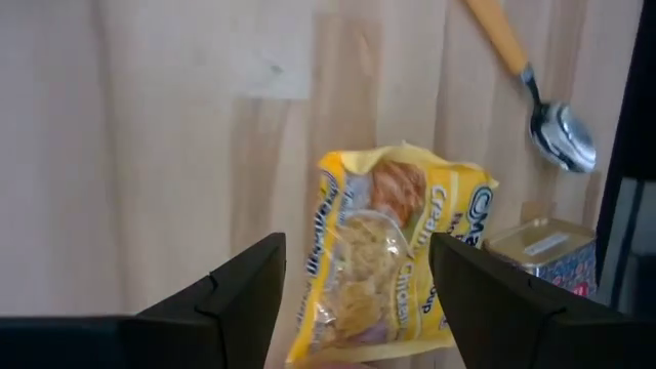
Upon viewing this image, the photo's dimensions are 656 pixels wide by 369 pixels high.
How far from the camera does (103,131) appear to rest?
0.157 m

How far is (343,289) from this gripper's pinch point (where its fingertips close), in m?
0.077

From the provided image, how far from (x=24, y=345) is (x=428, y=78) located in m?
0.218

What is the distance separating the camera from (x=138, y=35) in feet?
0.508

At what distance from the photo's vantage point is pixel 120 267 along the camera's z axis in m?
0.171

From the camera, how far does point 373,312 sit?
7.40 inches

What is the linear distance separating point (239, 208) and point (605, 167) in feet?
1.008

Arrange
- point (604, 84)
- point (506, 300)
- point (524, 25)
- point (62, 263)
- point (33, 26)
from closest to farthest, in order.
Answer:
point (506, 300) → point (33, 26) → point (62, 263) → point (524, 25) → point (604, 84)

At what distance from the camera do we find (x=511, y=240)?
0.817ft

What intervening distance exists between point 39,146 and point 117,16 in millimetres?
69

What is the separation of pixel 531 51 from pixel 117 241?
28.9cm

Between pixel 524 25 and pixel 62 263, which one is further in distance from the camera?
pixel 524 25

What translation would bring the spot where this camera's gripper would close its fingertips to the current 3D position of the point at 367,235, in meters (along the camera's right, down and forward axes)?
(0.009, 0.005, 0.061)

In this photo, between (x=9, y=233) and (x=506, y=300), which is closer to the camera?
(x=506, y=300)

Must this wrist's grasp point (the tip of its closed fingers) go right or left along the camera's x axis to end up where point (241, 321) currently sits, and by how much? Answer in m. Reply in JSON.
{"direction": "left", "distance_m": 0.028}

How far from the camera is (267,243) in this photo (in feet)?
0.313

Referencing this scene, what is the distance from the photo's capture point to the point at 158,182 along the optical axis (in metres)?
0.170

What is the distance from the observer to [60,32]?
14.5 centimetres

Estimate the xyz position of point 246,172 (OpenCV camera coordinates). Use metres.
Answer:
(-0.047, -0.008, 0.184)

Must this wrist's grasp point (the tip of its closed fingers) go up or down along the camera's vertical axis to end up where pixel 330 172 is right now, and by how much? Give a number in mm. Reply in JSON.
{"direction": "up", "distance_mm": 27}

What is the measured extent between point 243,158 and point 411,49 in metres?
0.121

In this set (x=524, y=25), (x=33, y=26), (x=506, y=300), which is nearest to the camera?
(x=506, y=300)

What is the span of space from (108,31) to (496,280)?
18.4cm

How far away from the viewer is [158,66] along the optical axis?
160 mm

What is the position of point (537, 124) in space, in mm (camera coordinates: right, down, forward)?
(149, -46, 238)

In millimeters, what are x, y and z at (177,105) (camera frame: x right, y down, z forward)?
(-77, -41, 166)

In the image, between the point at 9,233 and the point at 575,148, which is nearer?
the point at 9,233
